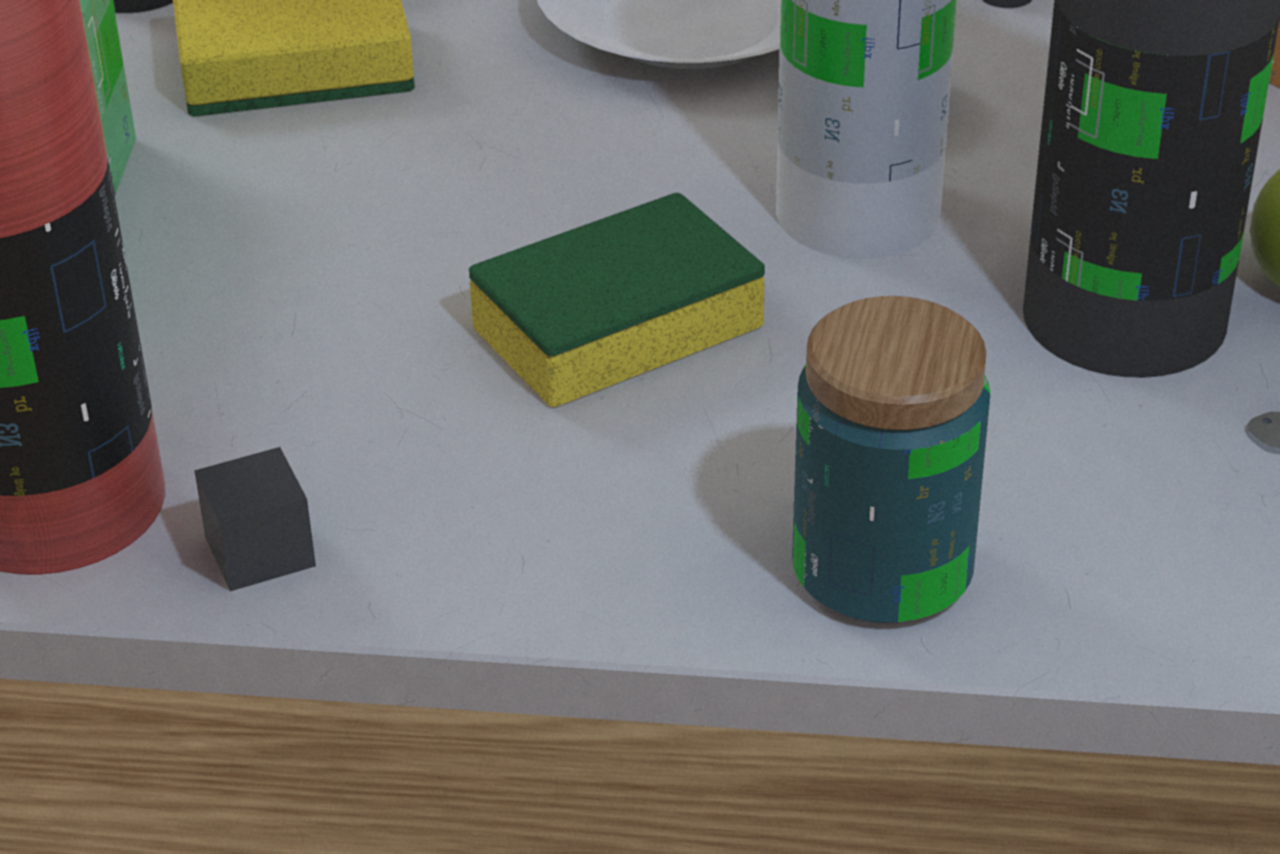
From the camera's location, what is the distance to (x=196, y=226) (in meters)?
1.13

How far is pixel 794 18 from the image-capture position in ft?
3.44

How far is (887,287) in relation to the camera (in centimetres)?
108.5

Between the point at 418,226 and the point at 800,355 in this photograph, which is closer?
the point at 800,355

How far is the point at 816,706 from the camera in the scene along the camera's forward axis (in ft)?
2.96

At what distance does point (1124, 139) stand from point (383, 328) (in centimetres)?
32.7

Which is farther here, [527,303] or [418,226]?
[418,226]

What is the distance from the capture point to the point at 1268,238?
1.05 metres

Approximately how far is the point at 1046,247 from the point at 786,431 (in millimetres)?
135

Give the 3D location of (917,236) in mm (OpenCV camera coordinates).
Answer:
(125, -86, 1106)

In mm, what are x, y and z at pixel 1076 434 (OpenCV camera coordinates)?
(179, 3, 1002)

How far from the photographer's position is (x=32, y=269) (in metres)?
0.86

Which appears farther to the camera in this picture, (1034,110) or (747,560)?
(1034,110)

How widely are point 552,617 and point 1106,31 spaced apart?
309 mm

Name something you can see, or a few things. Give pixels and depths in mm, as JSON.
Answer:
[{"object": "block", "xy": [255, 518], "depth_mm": 919}]

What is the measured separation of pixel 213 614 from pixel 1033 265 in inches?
14.76

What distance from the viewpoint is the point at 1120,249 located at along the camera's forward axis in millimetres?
993

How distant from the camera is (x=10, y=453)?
0.91 metres
